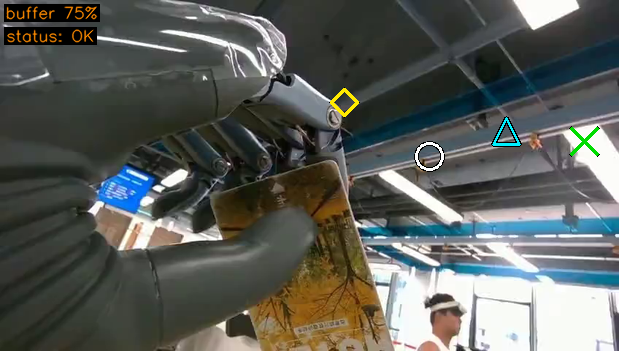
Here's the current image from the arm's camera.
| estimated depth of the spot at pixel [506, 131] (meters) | 2.05 |
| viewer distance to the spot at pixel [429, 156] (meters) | 2.41 |
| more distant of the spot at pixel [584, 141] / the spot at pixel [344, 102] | spot at pixel [344, 102] |
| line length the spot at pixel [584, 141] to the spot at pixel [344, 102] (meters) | 1.62 |
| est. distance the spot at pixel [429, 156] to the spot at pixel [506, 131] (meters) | 0.54 |
